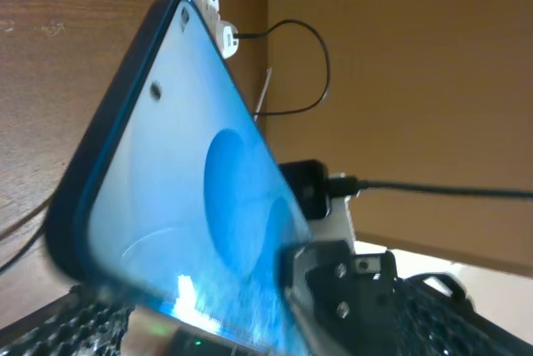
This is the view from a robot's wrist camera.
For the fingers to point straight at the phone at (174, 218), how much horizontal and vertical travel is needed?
left: 1.8 cm, up: 3.6 cm
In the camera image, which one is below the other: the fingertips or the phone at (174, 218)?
the fingertips
